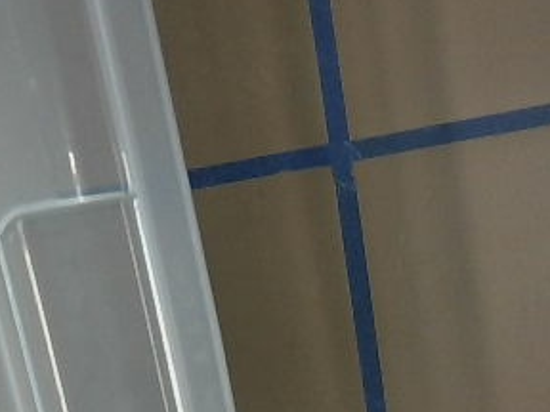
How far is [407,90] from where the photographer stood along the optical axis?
432 mm

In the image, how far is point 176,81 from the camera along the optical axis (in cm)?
41.6

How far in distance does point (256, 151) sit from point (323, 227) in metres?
0.050

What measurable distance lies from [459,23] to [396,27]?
0.096ft

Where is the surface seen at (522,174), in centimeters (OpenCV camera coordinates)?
(11.8, -1.5, 44.7)

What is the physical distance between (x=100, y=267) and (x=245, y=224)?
80 mm

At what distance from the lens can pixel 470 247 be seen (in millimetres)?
449

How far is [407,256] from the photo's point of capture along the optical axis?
44.5 centimetres

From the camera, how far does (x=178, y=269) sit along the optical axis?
244 millimetres

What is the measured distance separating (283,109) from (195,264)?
7.70 inches

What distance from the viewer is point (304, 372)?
1.464 ft

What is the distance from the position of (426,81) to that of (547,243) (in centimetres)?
10.1

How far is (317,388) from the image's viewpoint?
1.471 ft

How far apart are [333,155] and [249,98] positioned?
4.9 cm

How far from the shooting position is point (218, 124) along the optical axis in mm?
421

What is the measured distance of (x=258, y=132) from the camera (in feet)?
1.393

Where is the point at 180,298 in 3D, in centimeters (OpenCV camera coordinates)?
(-2.6, 2.5, 24.1)

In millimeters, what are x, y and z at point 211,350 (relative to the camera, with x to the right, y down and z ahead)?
(-17, 38, 235)
